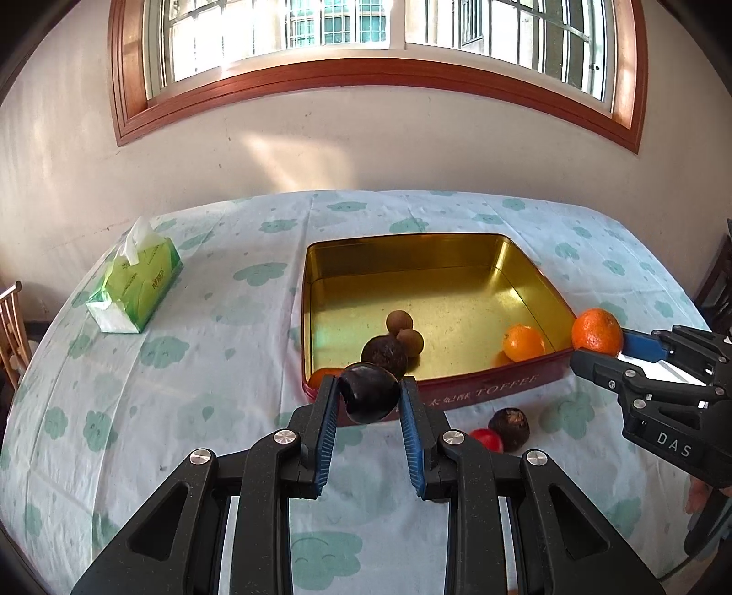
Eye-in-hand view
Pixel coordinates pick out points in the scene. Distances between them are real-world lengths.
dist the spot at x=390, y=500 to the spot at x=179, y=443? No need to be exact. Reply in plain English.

Roughly 17 centimeters.

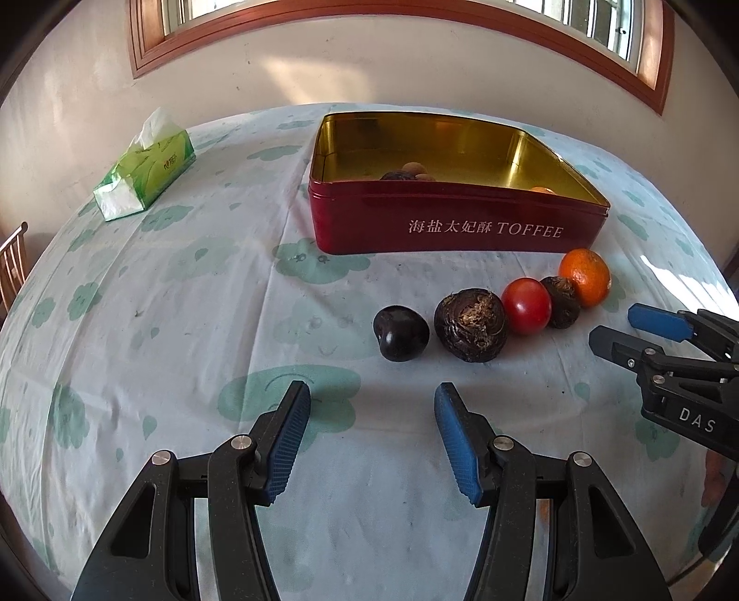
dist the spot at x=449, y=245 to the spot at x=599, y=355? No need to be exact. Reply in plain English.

Roughly 12 centimeters.

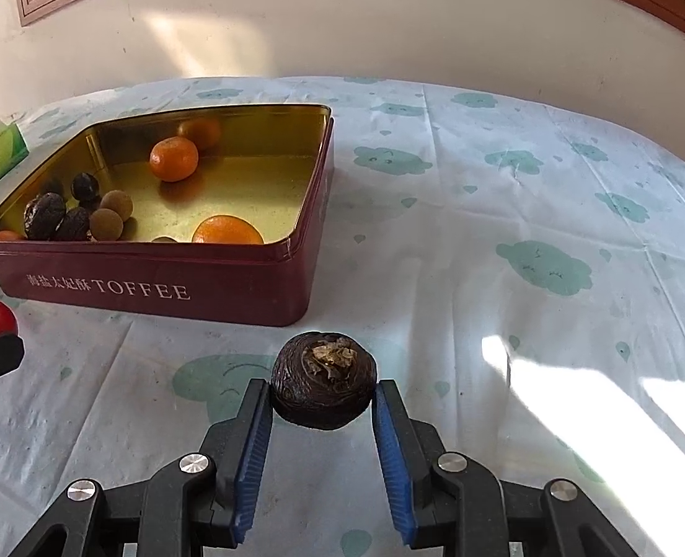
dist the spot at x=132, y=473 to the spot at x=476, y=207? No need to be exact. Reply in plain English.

Roughly 27 centimeters.

